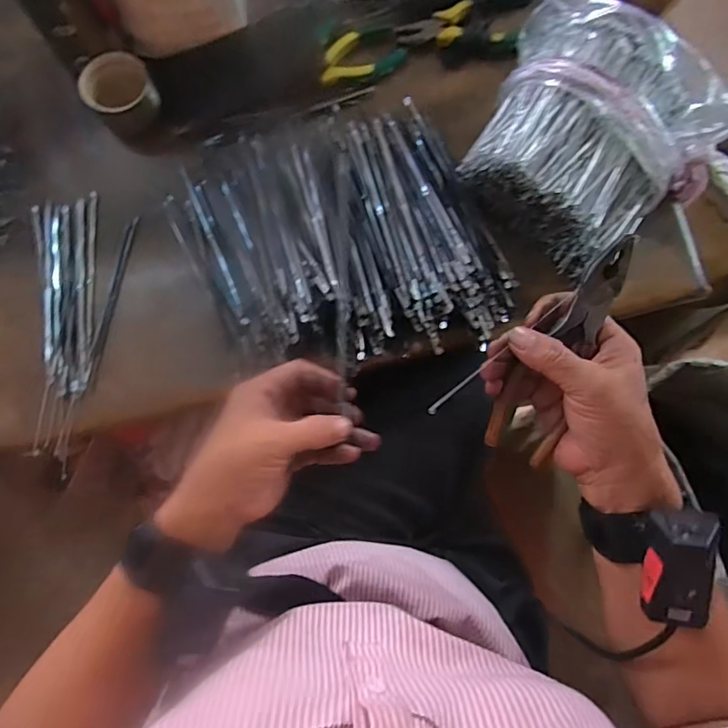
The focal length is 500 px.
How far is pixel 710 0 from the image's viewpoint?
1.450 meters

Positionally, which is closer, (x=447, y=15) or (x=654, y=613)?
(x=654, y=613)

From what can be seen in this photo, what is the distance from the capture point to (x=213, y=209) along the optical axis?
0.496 metres

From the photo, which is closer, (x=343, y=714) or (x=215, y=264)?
(x=343, y=714)

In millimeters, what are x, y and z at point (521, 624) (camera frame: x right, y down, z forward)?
(149, 246, 464)

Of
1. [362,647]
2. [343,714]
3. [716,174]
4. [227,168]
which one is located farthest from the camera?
[716,174]

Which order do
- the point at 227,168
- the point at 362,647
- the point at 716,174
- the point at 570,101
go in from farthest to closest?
the point at 716,174, the point at 227,168, the point at 570,101, the point at 362,647

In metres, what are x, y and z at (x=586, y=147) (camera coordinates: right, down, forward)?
(0.194, -0.189, 0.445)

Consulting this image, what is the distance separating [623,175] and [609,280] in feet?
0.694

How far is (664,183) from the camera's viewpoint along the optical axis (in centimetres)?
46.6

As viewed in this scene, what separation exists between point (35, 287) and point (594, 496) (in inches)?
20.54

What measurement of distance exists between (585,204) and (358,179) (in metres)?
0.201

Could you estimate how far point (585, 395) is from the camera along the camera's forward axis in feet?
0.956

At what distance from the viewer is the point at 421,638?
0.297 m

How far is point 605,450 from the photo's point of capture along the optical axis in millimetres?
301

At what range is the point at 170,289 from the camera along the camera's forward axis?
49.7 centimetres

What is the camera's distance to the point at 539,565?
2.519 ft

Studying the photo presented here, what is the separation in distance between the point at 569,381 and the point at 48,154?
553 mm

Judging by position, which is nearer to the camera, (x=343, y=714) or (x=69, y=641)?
(x=343, y=714)

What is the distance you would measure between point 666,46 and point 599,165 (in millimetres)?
127

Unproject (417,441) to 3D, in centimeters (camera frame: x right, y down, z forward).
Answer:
(5.1, 7.4, 47.5)

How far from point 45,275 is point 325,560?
1.258 ft

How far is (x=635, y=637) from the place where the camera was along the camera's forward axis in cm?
32.1
